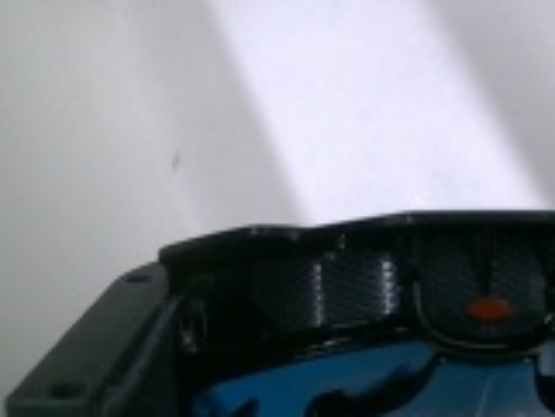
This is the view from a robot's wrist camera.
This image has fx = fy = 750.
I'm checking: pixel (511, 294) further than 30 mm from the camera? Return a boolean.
True

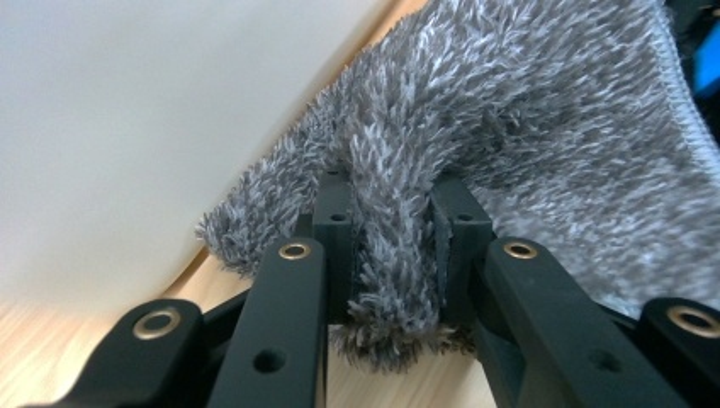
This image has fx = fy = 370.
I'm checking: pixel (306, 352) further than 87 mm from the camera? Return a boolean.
False

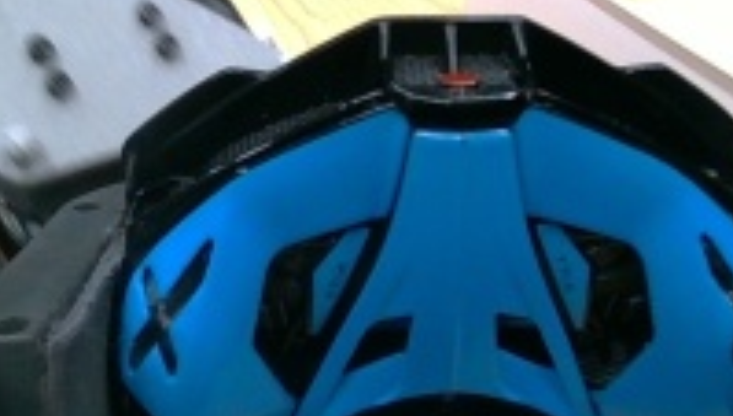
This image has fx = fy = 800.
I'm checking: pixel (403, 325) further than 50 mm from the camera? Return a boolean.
True

